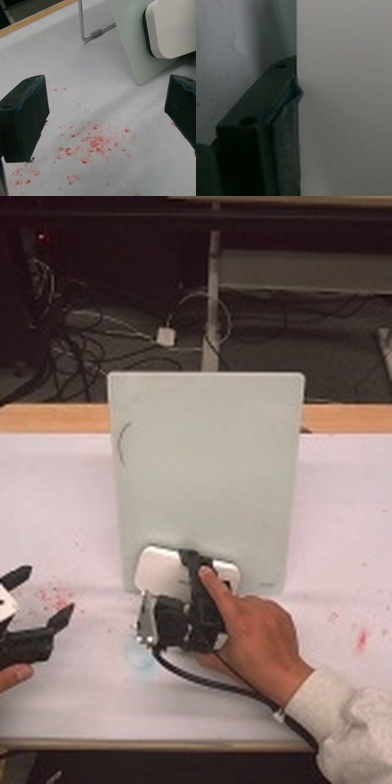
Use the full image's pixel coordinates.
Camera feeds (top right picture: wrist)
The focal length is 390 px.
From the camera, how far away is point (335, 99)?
77 mm

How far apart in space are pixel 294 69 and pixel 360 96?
0.053 ft

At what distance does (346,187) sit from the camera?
7.7 centimetres

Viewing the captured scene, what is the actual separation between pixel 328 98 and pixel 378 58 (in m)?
0.012

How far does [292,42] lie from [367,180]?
5.5cm

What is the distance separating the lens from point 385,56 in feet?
0.240

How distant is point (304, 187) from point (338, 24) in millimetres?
33

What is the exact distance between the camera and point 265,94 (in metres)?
0.073

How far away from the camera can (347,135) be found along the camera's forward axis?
76mm

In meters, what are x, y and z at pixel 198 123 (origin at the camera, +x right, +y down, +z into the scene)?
(-0.021, 0.006, 0.102)

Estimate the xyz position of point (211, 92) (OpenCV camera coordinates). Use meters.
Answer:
(-0.019, -0.002, 0.105)

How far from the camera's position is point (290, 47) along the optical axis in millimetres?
118

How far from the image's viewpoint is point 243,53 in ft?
0.366

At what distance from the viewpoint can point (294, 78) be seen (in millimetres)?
81

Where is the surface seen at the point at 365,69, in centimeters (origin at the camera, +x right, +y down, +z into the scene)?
(1.4, -0.5, 7.5)

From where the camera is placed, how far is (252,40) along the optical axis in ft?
0.374
